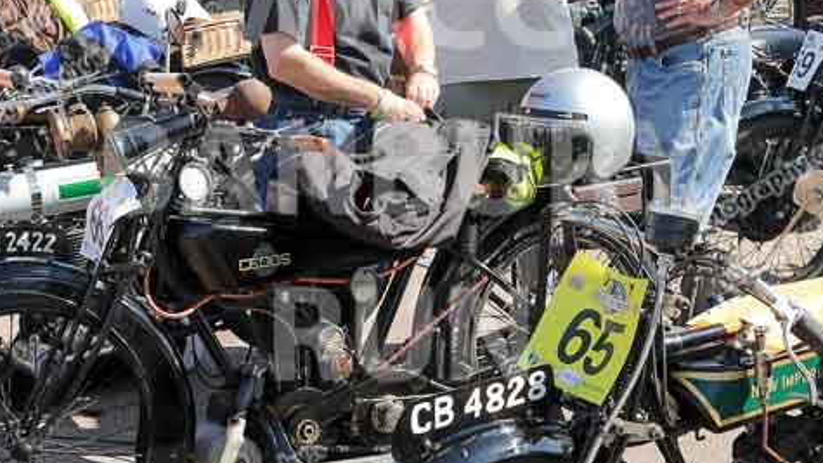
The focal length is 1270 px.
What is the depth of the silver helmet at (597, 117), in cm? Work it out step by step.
Edges: (542, 75), (626, 164)
True span ≈ 30.9 cm
Apparent span = √((626 − 542)² + (164 − 75)²) = 122 px
Distance from the camera = focal length × true span / apparent span = 1270 × 30.9 / 122 = 321.7 cm
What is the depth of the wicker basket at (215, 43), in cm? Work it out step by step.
Edges: (181, 51), (248, 40)
True span ≈ 29.4 cm
Apparent span = √((248 − 181)² + (51 − 40)²) = 68 px
Distance from the camera = focal length × true span / apparent span = 1270 × 29.4 / 68 = 549.1 cm
